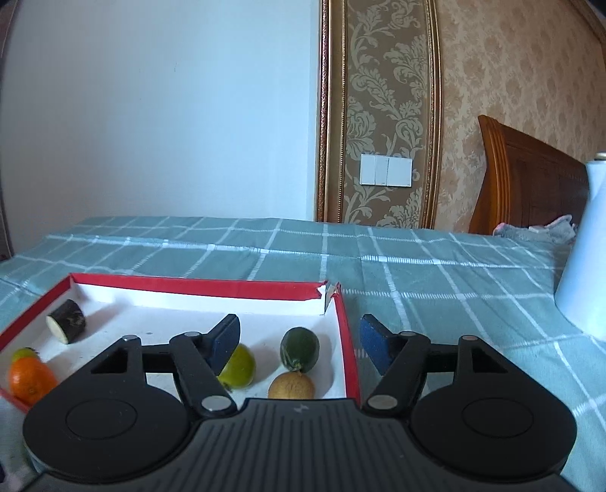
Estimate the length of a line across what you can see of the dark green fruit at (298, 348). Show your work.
True size ≈ 2.8 cm
Edge pixels: (280, 346), (319, 352)
Size in the image = sqrt((319 - 280)^2 + (352 - 346)^2) = 39 px
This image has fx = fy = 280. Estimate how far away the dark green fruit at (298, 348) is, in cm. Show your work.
Distance = focal length * true size / size in the image = 280 * 2.8 / 39 = 20.1 cm
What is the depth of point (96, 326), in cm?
23.0
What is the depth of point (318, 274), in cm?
37.2
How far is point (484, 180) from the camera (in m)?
0.859
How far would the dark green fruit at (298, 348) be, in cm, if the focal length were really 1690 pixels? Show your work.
Distance = focal length * true size / size in the image = 1690 * 2.8 / 39 = 121.3 cm
